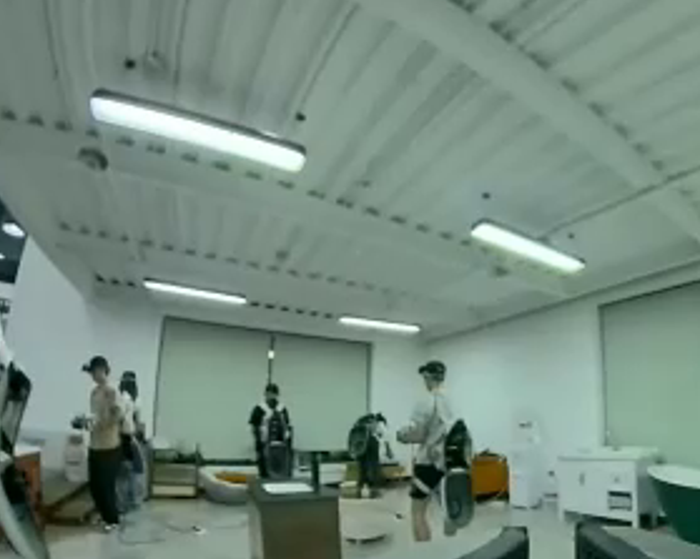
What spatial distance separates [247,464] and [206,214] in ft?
12.816

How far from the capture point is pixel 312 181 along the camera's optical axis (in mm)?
3026

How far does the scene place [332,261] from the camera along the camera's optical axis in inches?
175.12

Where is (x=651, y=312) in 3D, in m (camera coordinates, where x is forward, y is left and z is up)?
(3.063, -3.041, -0.263)

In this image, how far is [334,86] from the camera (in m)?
2.109

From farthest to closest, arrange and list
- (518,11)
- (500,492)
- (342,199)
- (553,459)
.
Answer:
(500,492) → (553,459) → (342,199) → (518,11)

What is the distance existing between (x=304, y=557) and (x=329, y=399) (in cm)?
422.8

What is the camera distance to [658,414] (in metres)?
2.710

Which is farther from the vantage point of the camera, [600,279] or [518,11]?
[600,279]

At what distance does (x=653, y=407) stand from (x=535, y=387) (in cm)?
164.8

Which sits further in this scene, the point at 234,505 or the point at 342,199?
the point at 234,505

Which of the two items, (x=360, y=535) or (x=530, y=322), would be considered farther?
(x=530, y=322)

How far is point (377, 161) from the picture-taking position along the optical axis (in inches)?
105.07

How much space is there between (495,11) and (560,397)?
13.339ft

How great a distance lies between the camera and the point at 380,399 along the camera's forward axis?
20.034 ft

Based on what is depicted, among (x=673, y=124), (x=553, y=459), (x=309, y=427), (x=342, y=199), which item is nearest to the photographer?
(x=673, y=124)

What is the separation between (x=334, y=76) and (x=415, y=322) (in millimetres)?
4210

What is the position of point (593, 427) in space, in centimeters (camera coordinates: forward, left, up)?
(337.2, -257.4, -165.8)

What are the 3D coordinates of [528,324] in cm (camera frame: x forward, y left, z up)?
(466.1, -231.1, -57.7)

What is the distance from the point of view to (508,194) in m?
2.708

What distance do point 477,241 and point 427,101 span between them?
1.785 meters

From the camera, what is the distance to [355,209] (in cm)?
329.2

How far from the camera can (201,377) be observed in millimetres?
6020
